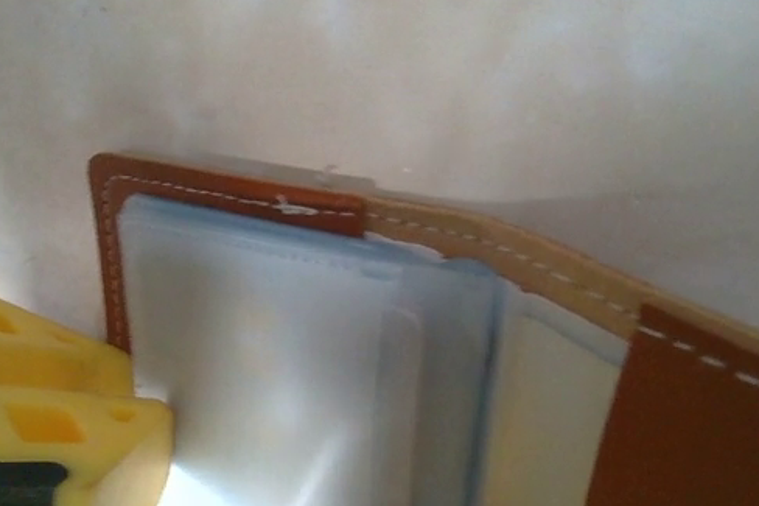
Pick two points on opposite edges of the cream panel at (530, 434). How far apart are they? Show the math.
Real size ~ 1.4 cm
Edge pixels: (494, 426), (596, 451)
Size in pixels = sqrt((596 - 494)**2 + (451 - 426)**2) = 105 px
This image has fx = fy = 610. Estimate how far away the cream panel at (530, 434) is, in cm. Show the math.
Distance = focal length * real size / size in pixels = 610 * 1.4 / 105 = 8.1 cm
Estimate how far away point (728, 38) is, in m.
0.061
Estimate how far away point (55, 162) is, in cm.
12.3
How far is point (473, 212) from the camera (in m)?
0.081
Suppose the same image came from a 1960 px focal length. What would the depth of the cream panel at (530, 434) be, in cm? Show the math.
Distance = focal length * real size / size in pixels = 1960 * 1.4 / 105 = 26.1 cm
